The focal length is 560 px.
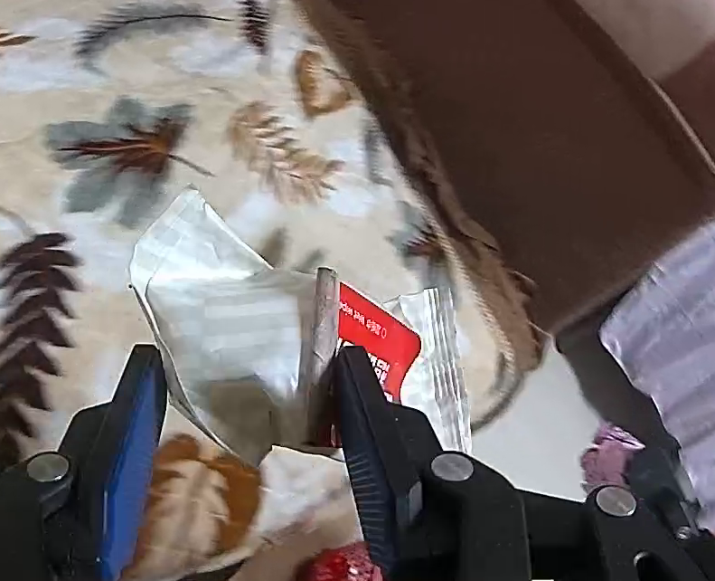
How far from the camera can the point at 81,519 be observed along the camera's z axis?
69 millimetres

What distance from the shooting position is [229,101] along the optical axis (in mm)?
534

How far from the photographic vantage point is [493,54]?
0.757 m

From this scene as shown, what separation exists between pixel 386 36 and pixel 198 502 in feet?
2.532

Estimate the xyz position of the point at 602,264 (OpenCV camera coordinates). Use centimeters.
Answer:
(33.2, -2.5, 69.8)

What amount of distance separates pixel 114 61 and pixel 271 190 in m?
0.194

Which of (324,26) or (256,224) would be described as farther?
(324,26)

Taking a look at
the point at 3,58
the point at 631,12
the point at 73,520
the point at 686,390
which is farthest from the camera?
the point at 686,390

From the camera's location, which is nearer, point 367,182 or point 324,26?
point 367,182

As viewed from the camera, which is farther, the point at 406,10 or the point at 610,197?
the point at 406,10

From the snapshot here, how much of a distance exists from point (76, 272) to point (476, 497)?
319mm

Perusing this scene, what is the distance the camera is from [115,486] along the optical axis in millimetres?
74

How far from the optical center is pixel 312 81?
2.214 ft

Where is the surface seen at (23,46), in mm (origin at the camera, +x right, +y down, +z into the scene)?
(-281, -206, 378)

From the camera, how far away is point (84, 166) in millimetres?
373

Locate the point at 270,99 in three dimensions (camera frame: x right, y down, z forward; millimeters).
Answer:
(-94, -213, 588)

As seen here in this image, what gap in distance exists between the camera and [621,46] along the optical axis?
0.608 metres

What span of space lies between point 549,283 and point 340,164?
13.20 inches

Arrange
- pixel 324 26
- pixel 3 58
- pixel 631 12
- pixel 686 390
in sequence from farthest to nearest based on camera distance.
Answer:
pixel 686 390, pixel 324 26, pixel 631 12, pixel 3 58

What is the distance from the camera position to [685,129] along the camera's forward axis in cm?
57.7

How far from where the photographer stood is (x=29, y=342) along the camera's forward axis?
0.279 metres

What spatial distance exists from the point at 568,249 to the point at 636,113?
8.11 inches

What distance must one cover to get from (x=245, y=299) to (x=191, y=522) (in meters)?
0.252
